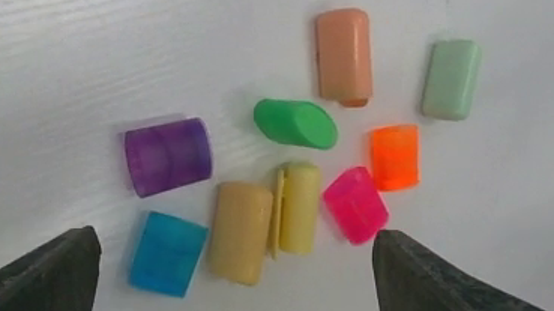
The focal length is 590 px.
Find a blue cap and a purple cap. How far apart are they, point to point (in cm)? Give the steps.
Blue cap: pixel (171, 242), depth ≈ 22.8 cm
Purple cap: pixel (168, 153), depth ≈ 21.8 cm
Difference across the image ≈ 3.4 cm
Depth difference = 22.8 - 21.8 = 1.0 cm
Total distance = √(difference across the image² + depth difference²) = √(3.4² + 1.0²) = 3.5 cm
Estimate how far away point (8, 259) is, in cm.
20.9
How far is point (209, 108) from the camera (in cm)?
24.2
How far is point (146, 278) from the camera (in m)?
0.23
